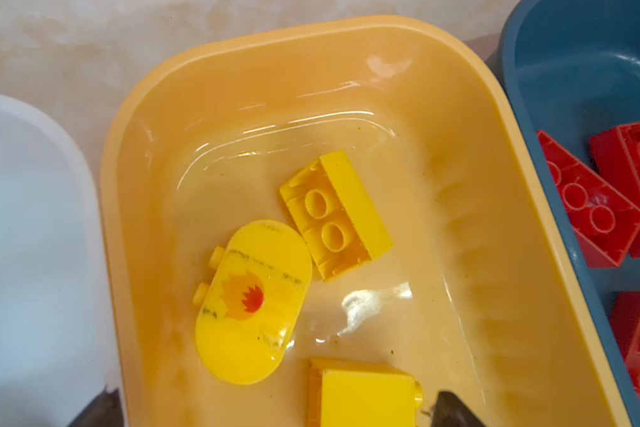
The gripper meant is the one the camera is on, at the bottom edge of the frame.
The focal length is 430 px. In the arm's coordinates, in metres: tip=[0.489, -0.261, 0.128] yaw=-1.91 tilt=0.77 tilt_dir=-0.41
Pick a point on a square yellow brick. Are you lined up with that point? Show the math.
Square yellow brick: at (365, 412)
Spot straight below the gripper: (258, 368)
Offset right in the picture: about 0.043 m
Offset up in the picture: about -0.016 m
Picture right, in the arm's axes = (cos(yaw), sin(yaw)) = (cos(-1.91), sin(-1.91)) = (-0.333, -0.943)
Picture up, in the arm's axes = (-sin(yaw), cos(yaw)) = (0.943, -0.333)
Move = offset right * picture right + offset up * picture up = 0.043 * (-0.333, -0.943) + (-0.016) * (0.943, -0.333) = (-0.029, -0.035) m
New position = tip + move = (0.489, -0.261) + (-0.029, -0.035) = (0.460, -0.296) m
Distance to move = sqrt((-0.029)^2 + (-0.035)^2) = 0.045 m
Lined up (within 0.02 m)? 0.045 >= 0.02, so no
